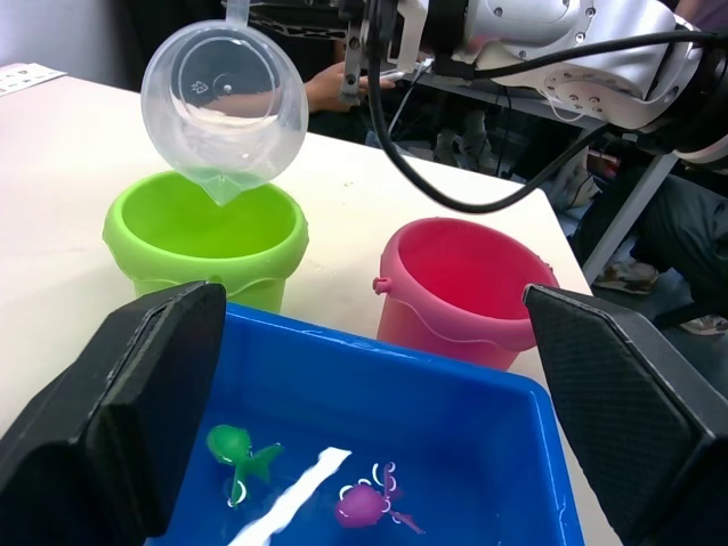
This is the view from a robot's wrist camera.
(1) the depth at the surface at (x=592, y=394)?
Solution: Depth: 7.3 centimeters.
(2) Looking at this photo, is the surface at (x=445, y=266) or the surface at (x=704, y=397) farther from where the picture was taken?
Solution: The surface at (x=445, y=266) is further away.
(3) Checking: how far is the surface at (x=560, y=366) from my camera right now?
Solution: It's roughly 8.4 centimeters from the lens.
(4) Please tell me whether the surface at (x=281, y=130) or the surface at (x=543, y=349) is farther from the camera.
Solution: The farther one is the surface at (x=281, y=130).
(5) What's the camera depth reading for the surface at (x=347, y=448)?
Solution: 25.1 centimeters or so.
